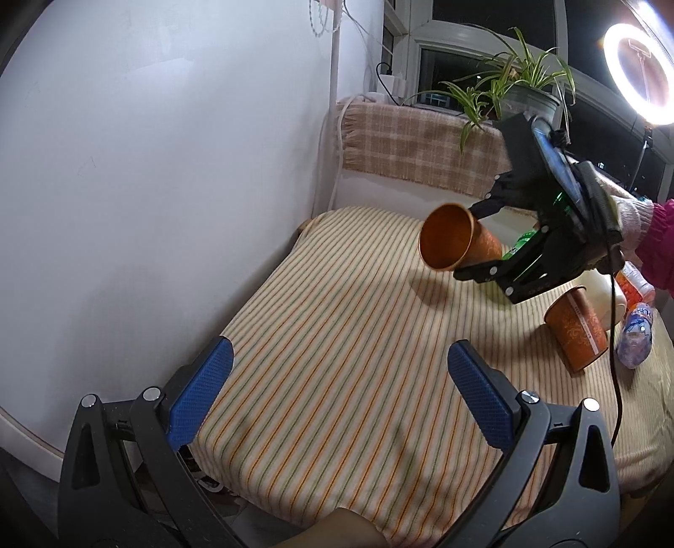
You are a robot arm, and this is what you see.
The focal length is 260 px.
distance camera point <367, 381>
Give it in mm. Depth: 204 mm.
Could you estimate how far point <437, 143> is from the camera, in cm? I'd estimate 38.5 cm.
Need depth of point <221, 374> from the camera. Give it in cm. Roughly 9.3 cm from the viewpoint.
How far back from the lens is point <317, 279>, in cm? Depth: 30.8 cm.
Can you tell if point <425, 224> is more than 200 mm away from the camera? Yep.
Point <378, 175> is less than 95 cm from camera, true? Yep.
